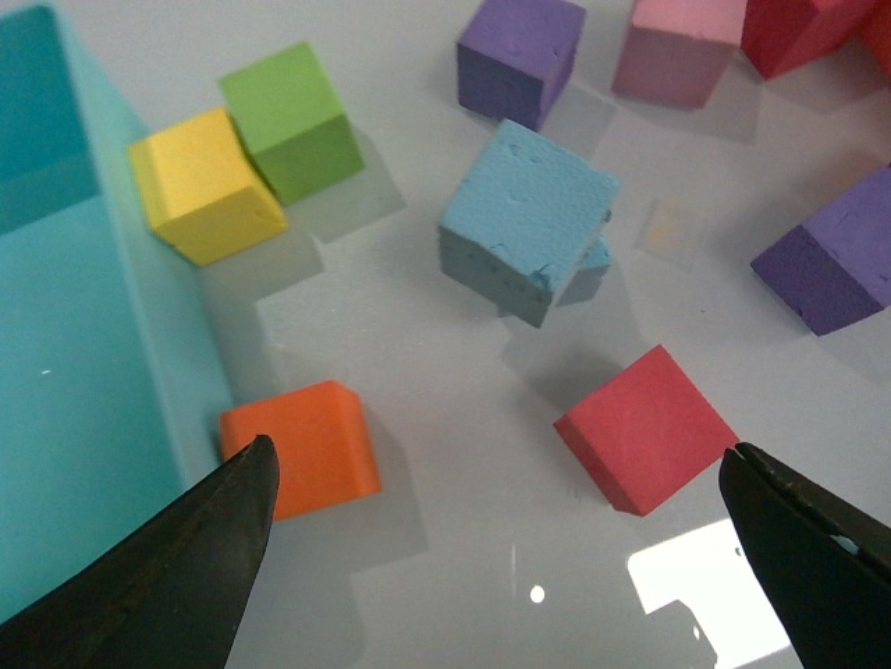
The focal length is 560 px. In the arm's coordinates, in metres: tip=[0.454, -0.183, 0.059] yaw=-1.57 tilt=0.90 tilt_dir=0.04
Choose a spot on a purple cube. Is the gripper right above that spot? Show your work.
Purple cube: pixel (518, 45)
Where the gripper would land: (468, 526)
Error right in the image ≈ 0.028 m
Error up in the image ≈ 0.270 m
Image right, in the arm's axes = (cos(yaw), sin(yaw)) = (cos(-1.57), sin(-1.57)) = (0.001, -1.000)
Image up, in the arm's axes = (-sin(yaw), cos(yaw)) = (1.000, 0.001)
Move = error right × image right + error up × image up = 0.028 × (0.001, -1.000) + 0.270 × (1.000, 0.001) = (0.270, -0.028) m
New position = tip + move = (0.454, -0.183) + (0.270, -0.028) = (0.724, -0.211) m
Distance to move = √(0.270² + (-0.028)²) = 0.271 m
Lined up (within 0.02 m)? 0.271 ≥ 0.02, so no
